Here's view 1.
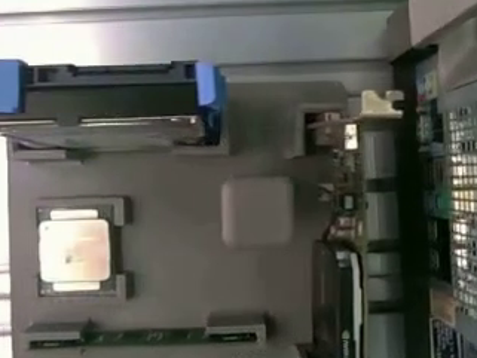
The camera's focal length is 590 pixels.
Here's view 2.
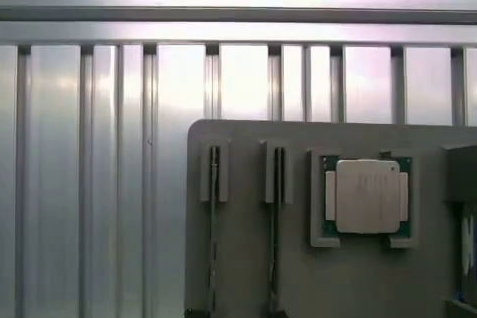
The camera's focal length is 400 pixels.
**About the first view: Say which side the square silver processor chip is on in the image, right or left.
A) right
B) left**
B)

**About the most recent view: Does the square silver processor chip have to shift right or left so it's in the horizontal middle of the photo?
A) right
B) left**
B)

